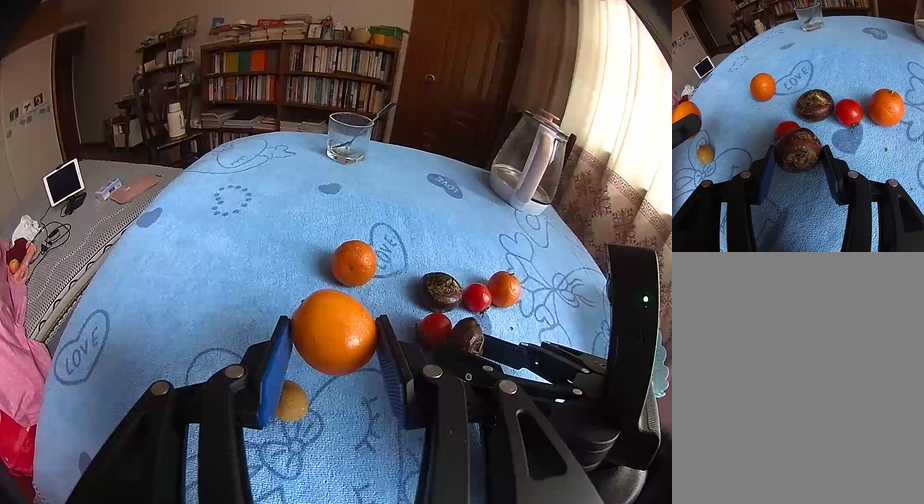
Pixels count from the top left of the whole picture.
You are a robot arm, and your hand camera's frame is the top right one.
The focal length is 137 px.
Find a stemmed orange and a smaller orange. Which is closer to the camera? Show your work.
Stemmed orange: pixel (887, 106), depth ≈ 10.7 cm
Smaller orange: pixel (762, 86), depth ≈ 17.6 cm
Compare the depths: 10.7 < 17.6
Answer: stemmed orange
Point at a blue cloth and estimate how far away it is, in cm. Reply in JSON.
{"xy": [844, 62], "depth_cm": 19.9}
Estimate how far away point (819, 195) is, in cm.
10.3
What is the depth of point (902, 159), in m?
0.10
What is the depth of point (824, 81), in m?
0.19
